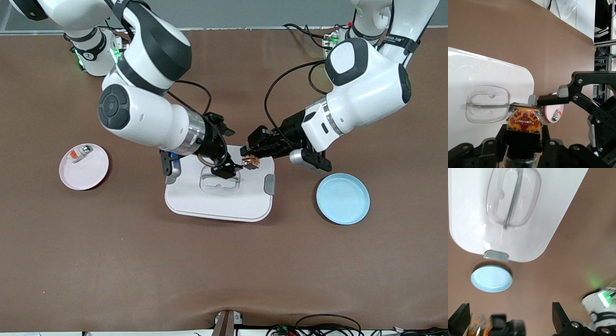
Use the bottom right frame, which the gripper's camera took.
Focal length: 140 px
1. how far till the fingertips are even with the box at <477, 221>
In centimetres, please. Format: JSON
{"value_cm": 15.7}
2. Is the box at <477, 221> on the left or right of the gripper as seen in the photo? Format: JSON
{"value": "left"}
